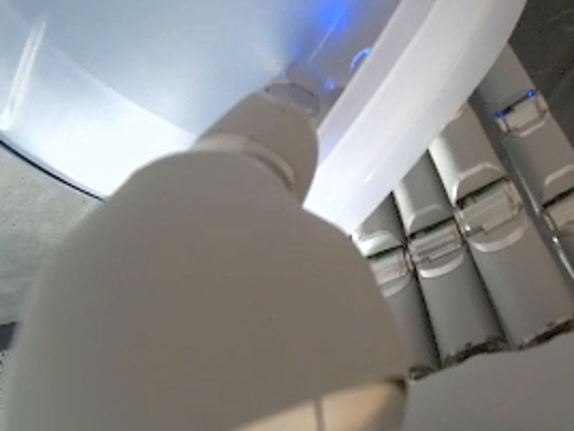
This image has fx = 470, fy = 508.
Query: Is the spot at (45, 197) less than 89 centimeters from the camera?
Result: no
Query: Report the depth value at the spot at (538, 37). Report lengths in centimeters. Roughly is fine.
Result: 54
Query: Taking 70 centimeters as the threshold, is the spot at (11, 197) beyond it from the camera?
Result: yes
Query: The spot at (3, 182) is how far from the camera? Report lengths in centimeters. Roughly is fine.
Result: 129
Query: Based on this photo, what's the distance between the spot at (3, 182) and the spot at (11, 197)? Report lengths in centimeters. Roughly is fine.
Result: 5
